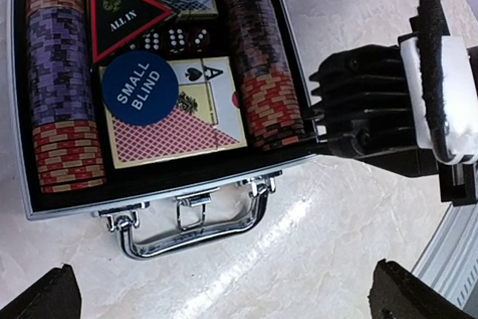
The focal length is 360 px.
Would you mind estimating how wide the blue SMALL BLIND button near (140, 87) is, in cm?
Probably around 4.8 cm.

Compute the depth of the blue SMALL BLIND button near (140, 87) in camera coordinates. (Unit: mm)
About 215 mm.

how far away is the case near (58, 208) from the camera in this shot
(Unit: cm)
Looks like 17.7 cm.

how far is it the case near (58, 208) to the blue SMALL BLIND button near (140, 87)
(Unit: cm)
Roughly 8.8 cm in a straight line.

